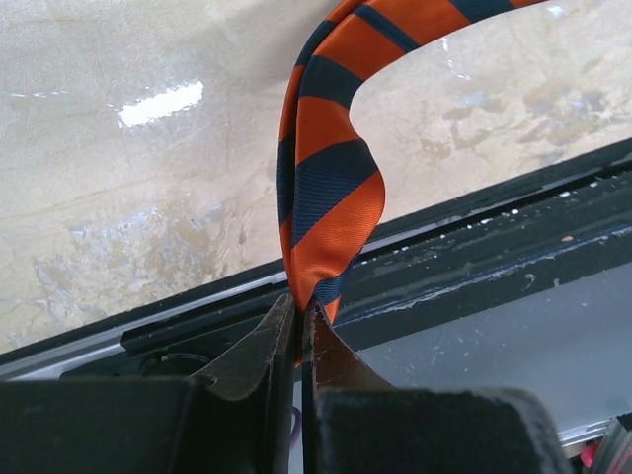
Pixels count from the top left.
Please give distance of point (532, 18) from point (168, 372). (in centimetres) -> About 34.4 cm
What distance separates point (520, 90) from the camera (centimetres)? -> About 24.4 cm
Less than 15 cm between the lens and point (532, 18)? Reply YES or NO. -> NO
